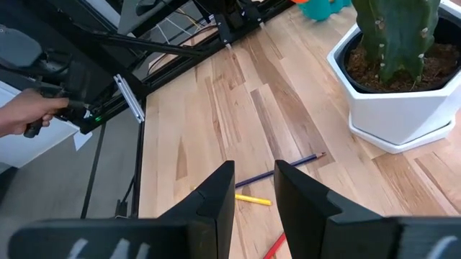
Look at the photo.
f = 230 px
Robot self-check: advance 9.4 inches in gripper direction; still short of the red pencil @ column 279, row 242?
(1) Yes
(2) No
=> (2)
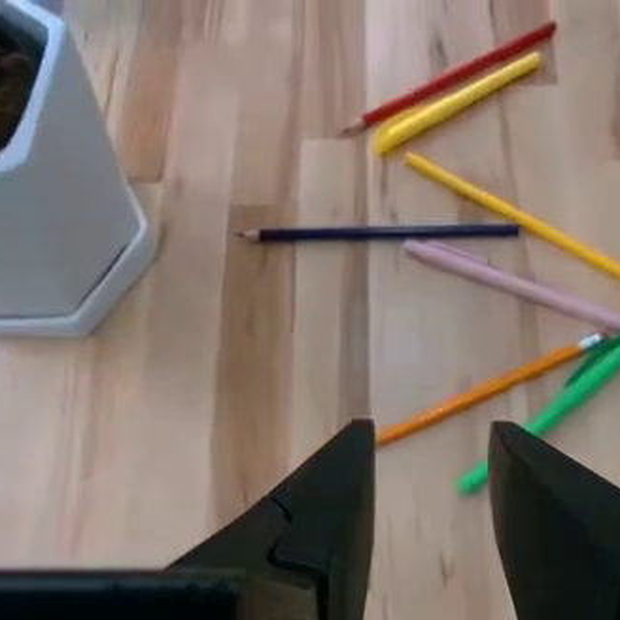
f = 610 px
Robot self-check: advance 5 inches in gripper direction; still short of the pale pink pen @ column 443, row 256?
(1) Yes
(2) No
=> (1)
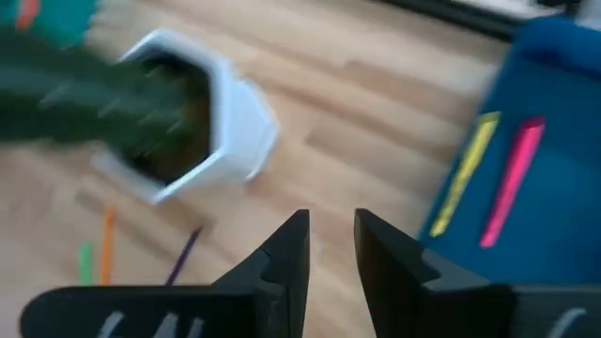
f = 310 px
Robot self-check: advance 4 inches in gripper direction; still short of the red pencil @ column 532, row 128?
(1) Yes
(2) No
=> (1)
